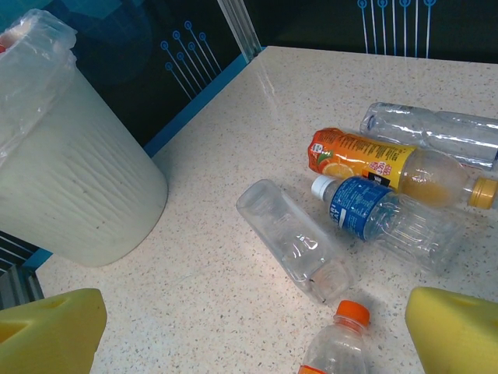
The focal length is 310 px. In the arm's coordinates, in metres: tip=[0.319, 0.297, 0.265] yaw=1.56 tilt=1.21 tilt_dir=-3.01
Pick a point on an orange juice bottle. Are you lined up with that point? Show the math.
Orange juice bottle: at (428, 175)
Where the gripper would land if lowered vertically: below the image
Offset right in the image ≈ 0.121 m
Offset up in the image ≈ 0.184 m
Image right, in the arm's axes = (cos(yaw), sin(yaw)) = (cos(1.56), sin(1.56)) = (0.011, 1.000)
Image up, in the arm's axes = (-sin(yaw), cos(yaw)) = (-1.000, 0.011)
Move = offset right × image right + offset up × image up = 0.121 × (0.011, 1.000) + 0.184 × (-1.000, 0.011) = (-0.183, 0.123) m
New position = tip + move = (0.319, 0.297) + (-0.183, 0.123) = (0.136, 0.420) m
Length of the move = √((-0.183)² + 0.123²) = 0.220 m
Lined up (within 0.02 m)? 0.220 ≥ 0.02, so no
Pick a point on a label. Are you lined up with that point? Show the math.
Label: at (341, 155)
Where the gripper would land if lowered vertically: below the image
Offset right in the image ≈ 0.042 m
Offset up in the image ≈ 0.240 m
Image right, in the arm's axes = (cos(yaw), sin(yaw)) = (cos(1.56), sin(1.56)) = (0.011, 1.000)
Image up, in the arm's axes = (-sin(yaw), cos(yaw)) = (-1.000, 0.011)
Move = offset right × image right + offset up × image up = 0.042 × (0.011, 1.000) + 0.240 × (-1.000, 0.011) = (-0.240, 0.045) m
New position = tip + move = (0.319, 0.297) + (-0.240, 0.045) = (0.079, 0.342) m
Length of the move = √((-0.240)² + 0.045²) = 0.244 m
Lined up (within 0.02 m)? 0.244 ≥ 0.02, so no
